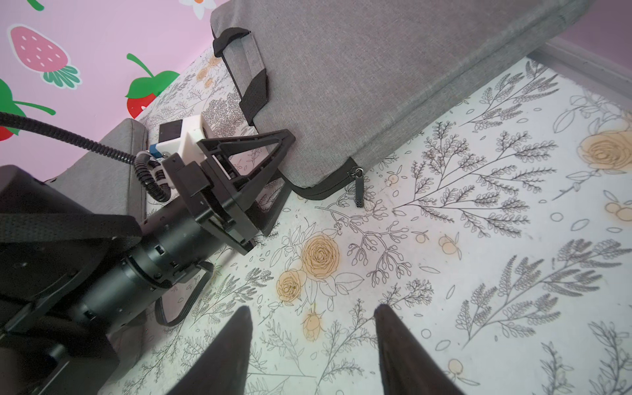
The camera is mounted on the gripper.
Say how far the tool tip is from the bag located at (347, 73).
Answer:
around 0.218 metres
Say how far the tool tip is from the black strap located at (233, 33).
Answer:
around 0.386 metres
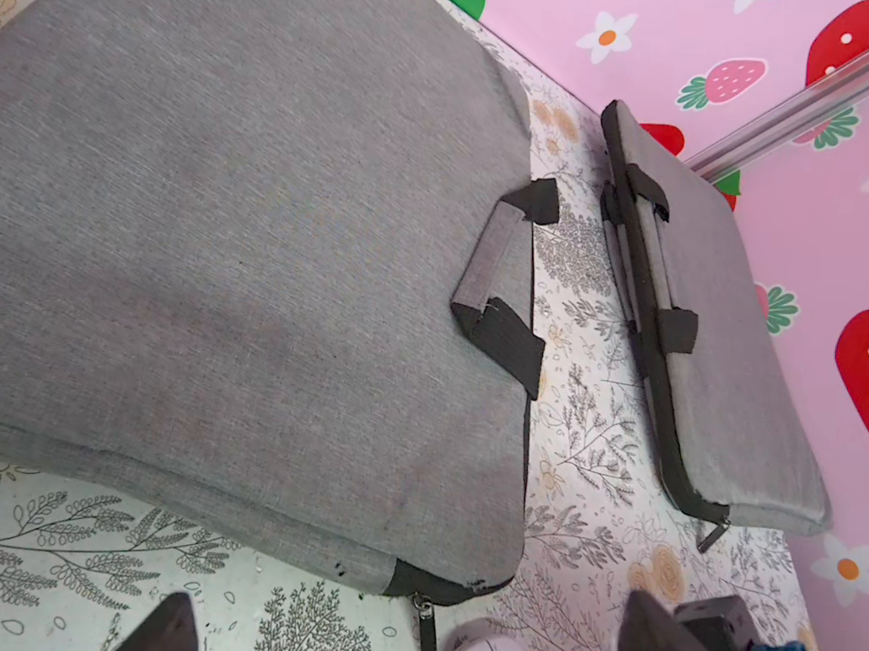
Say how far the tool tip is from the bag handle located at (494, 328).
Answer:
around 0.230 metres
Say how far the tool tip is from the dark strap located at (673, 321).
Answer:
around 0.443 metres
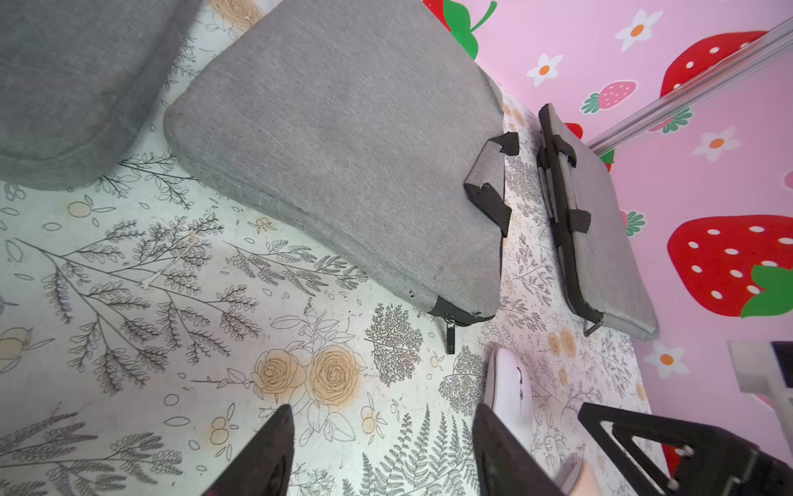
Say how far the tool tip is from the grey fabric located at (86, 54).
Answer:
around 0.226 metres
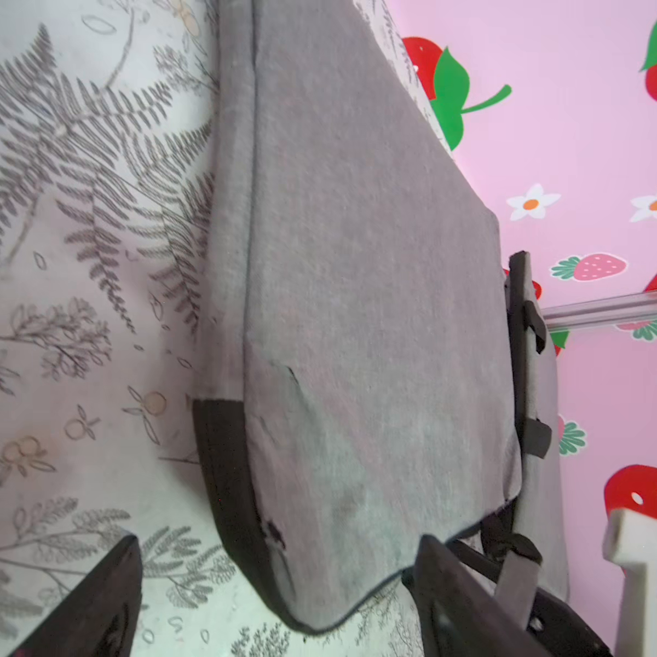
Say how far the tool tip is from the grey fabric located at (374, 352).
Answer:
around 0.108 metres
